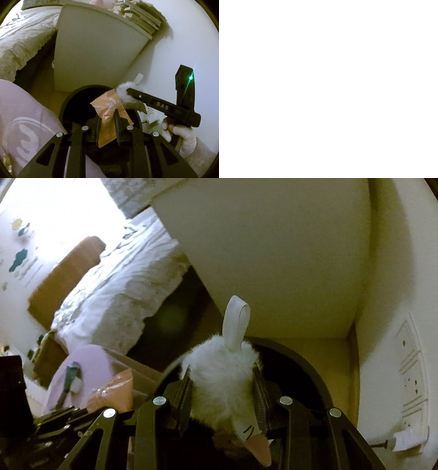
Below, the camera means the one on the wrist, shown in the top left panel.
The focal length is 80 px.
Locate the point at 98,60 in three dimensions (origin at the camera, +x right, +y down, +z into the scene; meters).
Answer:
(-0.065, -0.212, 0.565)

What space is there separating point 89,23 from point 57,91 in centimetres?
64.5

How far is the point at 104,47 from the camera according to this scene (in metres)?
0.488

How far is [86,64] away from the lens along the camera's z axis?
1.855 ft

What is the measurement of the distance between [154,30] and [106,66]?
18.01 inches

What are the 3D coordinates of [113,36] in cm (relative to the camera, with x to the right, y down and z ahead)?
(3.6, -32.9, 42.6)

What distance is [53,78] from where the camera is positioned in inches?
29.99

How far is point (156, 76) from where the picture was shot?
476 mm

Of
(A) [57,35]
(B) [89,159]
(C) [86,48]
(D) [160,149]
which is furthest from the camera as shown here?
(C) [86,48]

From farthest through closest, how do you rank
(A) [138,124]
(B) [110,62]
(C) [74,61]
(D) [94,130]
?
1. (B) [110,62]
2. (C) [74,61]
3. (A) [138,124]
4. (D) [94,130]

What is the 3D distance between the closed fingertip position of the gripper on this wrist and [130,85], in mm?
101

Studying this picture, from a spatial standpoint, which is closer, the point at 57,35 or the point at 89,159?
the point at 89,159

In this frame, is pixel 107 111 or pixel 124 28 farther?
pixel 124 28

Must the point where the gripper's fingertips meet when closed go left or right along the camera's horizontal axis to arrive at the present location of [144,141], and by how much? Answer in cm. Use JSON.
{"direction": "right", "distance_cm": 3.5}

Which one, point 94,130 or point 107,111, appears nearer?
point 94,130

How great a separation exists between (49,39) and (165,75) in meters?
1.151

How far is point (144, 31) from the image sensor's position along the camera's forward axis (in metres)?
0.397

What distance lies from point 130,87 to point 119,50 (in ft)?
1.393

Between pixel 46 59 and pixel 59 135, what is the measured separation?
1.179 m

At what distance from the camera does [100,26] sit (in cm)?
36.4

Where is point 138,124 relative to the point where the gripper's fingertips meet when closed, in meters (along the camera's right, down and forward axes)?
(0.115, 0.086, 0.146)

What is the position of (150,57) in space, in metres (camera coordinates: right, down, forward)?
(0.305, -0.244, 0.508)

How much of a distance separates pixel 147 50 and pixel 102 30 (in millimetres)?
358

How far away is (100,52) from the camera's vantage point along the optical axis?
0.513 m

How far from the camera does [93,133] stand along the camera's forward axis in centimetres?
7.6

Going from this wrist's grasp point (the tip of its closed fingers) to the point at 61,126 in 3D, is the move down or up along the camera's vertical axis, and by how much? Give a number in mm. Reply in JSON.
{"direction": "down", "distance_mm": 26}

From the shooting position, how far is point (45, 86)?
0.658 m
